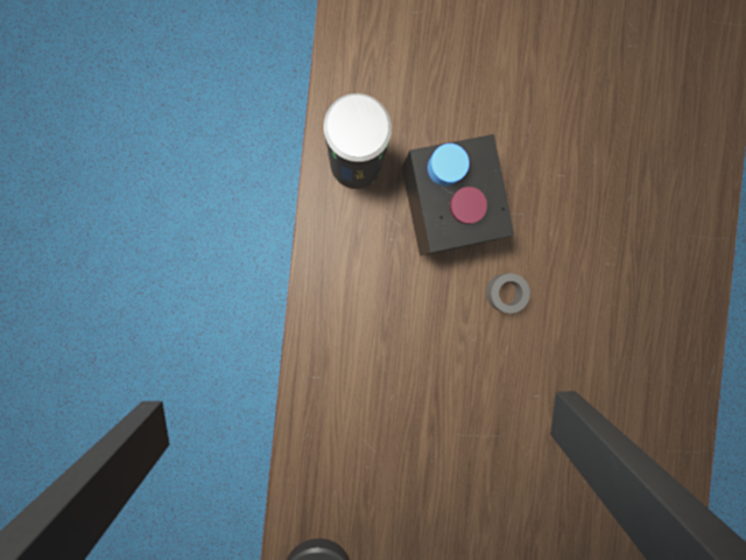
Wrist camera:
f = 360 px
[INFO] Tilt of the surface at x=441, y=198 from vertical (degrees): 90°
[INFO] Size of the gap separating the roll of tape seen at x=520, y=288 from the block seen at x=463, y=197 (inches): 1.8 inches
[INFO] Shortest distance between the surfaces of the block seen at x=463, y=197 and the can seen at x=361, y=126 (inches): 1.1 inches
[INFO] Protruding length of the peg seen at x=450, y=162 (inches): 0.8 inches
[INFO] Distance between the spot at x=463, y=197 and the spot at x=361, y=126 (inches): 5.4 inches
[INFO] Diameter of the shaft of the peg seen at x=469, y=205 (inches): 1.6 inches
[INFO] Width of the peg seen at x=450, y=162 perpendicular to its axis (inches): 1.6 inches
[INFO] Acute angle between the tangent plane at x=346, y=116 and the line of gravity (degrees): 90°
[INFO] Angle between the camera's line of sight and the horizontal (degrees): 86°
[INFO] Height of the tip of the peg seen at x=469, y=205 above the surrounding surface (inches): 0.3 inches
